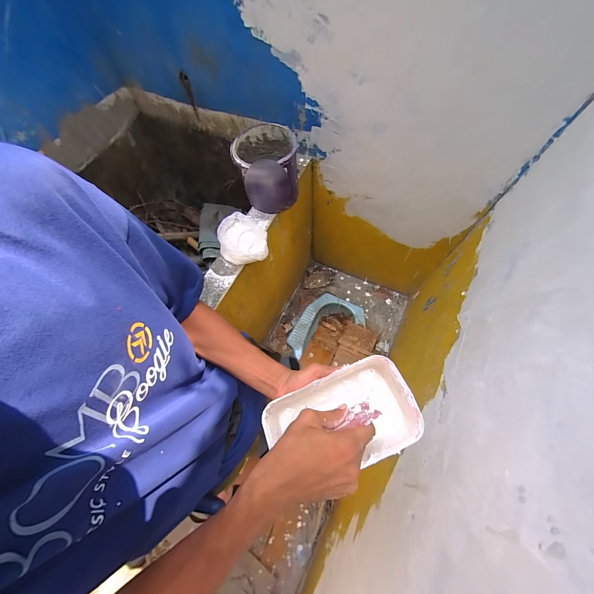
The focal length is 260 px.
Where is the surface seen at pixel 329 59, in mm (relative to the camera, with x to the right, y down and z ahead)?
(83, -602, 648)

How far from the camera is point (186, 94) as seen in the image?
920 mm

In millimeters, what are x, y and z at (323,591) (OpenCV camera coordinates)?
(83, 939, 814)

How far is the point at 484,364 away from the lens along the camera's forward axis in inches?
19.58

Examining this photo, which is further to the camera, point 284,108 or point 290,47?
point 284,108

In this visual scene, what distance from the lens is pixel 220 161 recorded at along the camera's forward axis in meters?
1.12

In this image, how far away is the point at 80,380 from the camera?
0.641 ft

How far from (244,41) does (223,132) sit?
13.74 inches

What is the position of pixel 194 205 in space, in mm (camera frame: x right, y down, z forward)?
(-631, -568, 1577)

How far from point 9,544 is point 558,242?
73.1 centimetres

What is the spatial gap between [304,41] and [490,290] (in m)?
0.75

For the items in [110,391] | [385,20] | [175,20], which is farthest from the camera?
[175,20]

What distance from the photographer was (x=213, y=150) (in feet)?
3.59

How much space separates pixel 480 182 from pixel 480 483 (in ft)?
2.54

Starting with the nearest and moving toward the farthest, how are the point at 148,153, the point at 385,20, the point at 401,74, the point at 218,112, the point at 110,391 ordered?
the point at 110,391
the point at 385,20
the point at 401,74
the point at 218,112
the point at 148,153

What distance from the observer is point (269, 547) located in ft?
3.57

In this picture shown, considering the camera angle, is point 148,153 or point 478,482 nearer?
point 478,482

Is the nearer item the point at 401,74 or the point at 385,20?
the point at 385,20

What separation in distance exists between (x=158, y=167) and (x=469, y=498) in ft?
5.12

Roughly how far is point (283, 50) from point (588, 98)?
687 millimetres

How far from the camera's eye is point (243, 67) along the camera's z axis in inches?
30.11

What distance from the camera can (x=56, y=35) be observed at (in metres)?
0.78

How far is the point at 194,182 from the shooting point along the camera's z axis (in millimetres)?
1262
